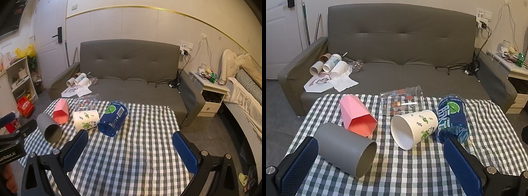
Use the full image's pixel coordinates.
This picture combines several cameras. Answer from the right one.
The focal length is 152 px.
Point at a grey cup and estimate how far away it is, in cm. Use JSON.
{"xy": [347, 151], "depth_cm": 21.4}
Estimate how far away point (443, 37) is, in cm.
99.2
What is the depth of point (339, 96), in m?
0.438
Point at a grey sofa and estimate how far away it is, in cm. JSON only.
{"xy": [399, 37], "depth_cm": 103.2}
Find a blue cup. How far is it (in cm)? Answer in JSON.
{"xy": [453, 118], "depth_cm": 27.3}
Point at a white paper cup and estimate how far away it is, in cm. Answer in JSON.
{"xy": [413, 128], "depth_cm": 25.8}
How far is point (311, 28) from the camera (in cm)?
116.1
